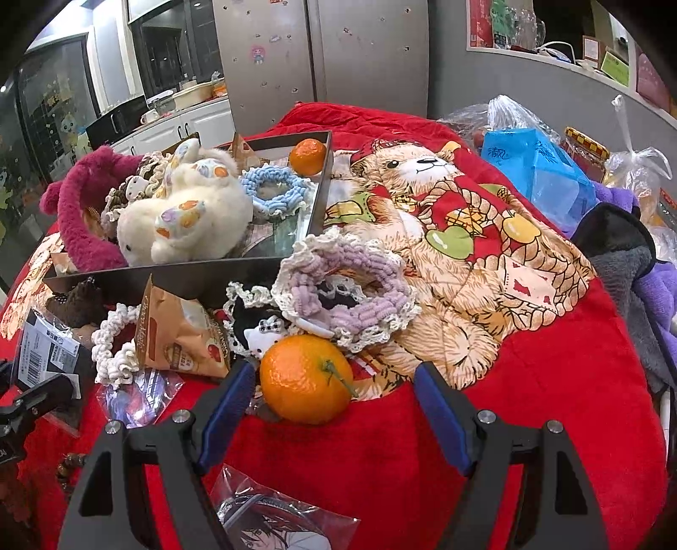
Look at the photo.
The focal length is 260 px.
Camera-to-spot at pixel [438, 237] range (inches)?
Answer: about 6.8 inches
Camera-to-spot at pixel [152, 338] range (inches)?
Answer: about 3.9 inches
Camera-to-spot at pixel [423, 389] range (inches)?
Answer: about 3.9 inches
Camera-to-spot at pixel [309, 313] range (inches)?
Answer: about 4.1 inches
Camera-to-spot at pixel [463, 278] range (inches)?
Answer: about 5.9 inches
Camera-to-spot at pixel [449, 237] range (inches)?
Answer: about 6.8 inches
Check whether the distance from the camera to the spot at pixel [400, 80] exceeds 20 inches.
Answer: yes
